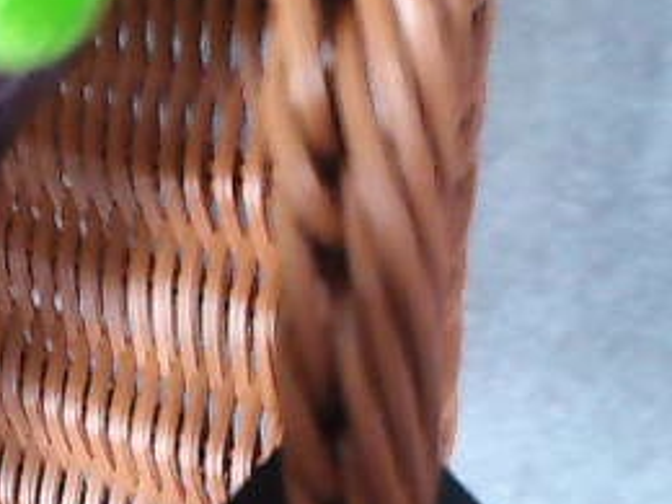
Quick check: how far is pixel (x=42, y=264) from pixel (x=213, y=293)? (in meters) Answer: 0.037 meters.
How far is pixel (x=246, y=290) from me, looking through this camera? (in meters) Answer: 0.179 meters.
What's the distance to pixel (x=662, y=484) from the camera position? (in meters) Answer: 0.283 meters.
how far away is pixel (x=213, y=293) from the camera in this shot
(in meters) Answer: 0.182 meters.
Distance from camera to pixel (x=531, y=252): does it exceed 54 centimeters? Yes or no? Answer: No.
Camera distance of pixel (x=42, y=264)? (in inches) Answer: 7.9 inches.
